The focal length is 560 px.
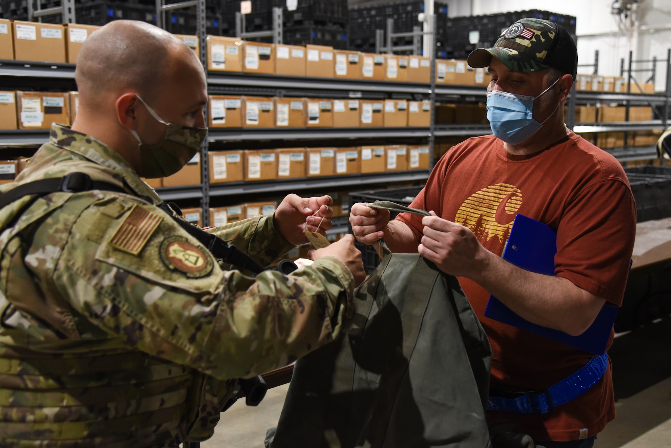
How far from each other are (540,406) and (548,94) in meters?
0.76

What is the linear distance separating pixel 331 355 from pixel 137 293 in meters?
0.55

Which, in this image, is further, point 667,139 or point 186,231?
point 667,139

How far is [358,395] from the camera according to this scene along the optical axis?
1.22 meters

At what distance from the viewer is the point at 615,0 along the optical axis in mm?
11297

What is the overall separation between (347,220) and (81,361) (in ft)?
14.2

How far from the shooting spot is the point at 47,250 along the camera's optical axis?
2.72 feet

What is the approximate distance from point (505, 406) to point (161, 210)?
0.94 meters

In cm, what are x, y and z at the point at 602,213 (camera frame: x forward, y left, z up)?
(122, -58, 2)

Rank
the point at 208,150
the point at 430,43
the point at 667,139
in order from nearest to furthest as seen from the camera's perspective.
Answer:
the point at 667,139, the point at 208,150, the point at 430,43

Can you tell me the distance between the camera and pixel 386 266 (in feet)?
4.12

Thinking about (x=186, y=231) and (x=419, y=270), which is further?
(x=419, y=270)

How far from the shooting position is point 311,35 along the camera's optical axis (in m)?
6.03

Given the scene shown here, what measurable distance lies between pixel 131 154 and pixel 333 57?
13.8ft

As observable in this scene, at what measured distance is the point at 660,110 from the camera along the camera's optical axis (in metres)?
10.6

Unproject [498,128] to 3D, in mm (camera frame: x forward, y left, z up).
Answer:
(1458, -422, 249)

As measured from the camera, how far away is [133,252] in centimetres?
83

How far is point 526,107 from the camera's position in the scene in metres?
1.43

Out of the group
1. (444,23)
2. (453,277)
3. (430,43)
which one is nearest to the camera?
(453,277)

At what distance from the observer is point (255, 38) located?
662 centimetres

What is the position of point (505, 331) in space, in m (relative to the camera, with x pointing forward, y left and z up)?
(1.36, -0.41, -0.26)

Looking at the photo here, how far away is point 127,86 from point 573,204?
96 cm

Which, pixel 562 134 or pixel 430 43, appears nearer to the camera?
pixel 562 134
